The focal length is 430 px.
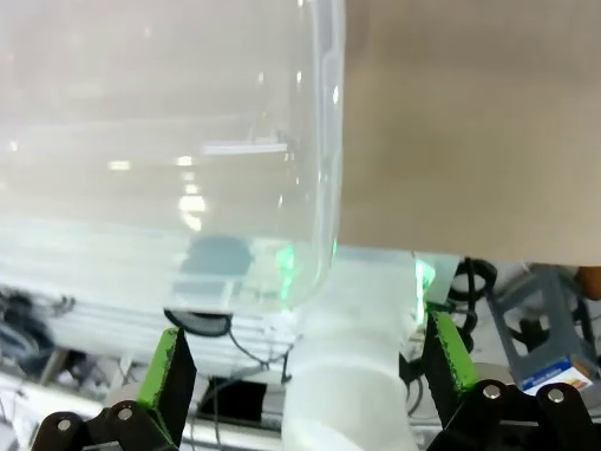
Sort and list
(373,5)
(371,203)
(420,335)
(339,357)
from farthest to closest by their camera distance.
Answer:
(420,335)
(339,357)
(371,203)
(373,5)

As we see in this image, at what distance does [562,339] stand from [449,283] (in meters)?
1.029

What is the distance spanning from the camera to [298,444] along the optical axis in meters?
0.312

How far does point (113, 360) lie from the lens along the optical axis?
764 millimetres

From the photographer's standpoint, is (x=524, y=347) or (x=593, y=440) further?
(x=524, y=347)

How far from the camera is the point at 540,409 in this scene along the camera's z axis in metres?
0.085

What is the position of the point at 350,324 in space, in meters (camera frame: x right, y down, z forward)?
(0.044, 0.087, 0.370)

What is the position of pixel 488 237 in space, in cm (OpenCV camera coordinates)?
(13.0, 0.8, 27.7)

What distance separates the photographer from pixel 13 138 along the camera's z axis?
0.268 m

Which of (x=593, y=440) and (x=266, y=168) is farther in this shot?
(x=266, y=168)

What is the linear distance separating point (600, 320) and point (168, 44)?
2.033m

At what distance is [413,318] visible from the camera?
412 millimetres

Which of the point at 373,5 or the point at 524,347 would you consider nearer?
the point at 373,5

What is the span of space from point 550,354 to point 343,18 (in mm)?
1388

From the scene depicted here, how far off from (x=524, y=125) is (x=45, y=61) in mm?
296

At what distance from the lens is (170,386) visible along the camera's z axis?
111 mm

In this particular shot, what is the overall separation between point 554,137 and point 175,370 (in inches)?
9.20

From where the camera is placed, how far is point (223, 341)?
0.645 meters

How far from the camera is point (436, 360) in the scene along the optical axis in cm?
12.2

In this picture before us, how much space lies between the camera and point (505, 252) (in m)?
0.283

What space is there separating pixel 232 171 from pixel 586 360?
1.437 m

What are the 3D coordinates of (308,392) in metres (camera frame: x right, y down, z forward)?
(0.007, 0.136, 0.330)

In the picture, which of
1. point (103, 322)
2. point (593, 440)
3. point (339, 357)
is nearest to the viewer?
point (593, 440)
